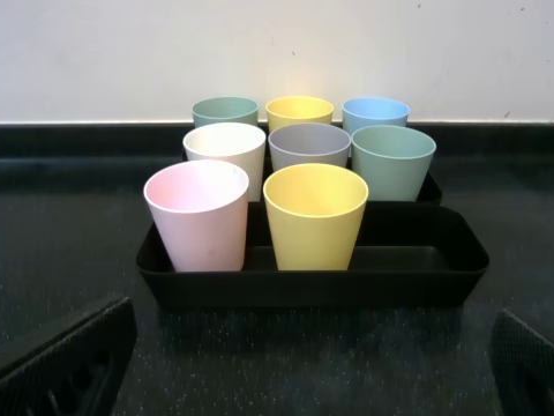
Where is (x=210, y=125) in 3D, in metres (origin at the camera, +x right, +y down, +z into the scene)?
(-0.064, -0.080, 0.367)

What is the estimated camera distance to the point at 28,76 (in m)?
0.47

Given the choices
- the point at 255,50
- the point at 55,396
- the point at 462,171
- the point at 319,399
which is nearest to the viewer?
the point at 55,396

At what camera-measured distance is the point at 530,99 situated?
18.35 inches

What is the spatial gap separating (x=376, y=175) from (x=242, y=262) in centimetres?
13.9

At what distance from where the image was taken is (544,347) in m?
0.08

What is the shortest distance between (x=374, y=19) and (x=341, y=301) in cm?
32.6

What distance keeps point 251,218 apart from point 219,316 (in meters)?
0.09

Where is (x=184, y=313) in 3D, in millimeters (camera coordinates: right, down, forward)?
(-71, 81, 289)

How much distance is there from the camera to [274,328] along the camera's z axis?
274 millimetres

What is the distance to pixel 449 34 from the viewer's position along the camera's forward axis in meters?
0.43

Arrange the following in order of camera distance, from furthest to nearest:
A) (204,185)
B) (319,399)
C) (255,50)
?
(255,50)
(204,185)
(319,399)

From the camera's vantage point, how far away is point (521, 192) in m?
0.43

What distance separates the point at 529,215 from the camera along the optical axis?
1.283 ft

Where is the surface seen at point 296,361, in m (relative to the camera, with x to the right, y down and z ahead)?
(0.013, 0.103, 0.250)

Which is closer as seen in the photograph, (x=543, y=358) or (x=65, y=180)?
(x=543, y=358)

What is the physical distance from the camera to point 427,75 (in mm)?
454

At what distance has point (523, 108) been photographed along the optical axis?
1.547ft

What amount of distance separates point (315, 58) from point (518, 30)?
0.24m

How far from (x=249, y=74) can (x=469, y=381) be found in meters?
0.39

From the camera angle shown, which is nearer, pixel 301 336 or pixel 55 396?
pixel 55 396

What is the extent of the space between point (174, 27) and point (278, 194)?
0.28 meters

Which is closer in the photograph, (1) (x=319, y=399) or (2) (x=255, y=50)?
(1) (x=319, y=399)
